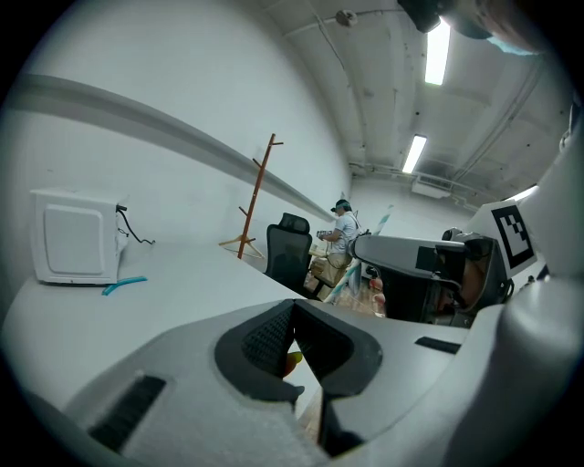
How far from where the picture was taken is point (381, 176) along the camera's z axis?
11.522 ft

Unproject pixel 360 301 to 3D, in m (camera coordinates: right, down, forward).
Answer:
(1.279, 1.280, 2.219)

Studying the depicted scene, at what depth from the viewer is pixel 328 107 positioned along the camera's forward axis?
174.3 centimetres

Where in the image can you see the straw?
(384, 217)

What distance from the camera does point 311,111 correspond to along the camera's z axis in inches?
57.39

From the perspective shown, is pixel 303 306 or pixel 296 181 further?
pixel 296 181

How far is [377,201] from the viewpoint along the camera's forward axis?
3577mm

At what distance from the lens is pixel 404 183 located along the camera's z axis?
314.1cm

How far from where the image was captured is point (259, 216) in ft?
4.85

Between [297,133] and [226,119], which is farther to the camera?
[297,133]

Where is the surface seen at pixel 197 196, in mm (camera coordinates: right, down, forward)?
(-683, -259, 878)

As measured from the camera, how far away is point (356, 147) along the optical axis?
8.526ft

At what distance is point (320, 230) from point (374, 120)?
246.8cm

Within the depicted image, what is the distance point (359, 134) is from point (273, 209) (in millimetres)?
2113

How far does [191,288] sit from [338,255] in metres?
1.58

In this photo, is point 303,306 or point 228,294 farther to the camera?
point 228,294

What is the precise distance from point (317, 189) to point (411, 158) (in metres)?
1.84

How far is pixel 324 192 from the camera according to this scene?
2.38 m
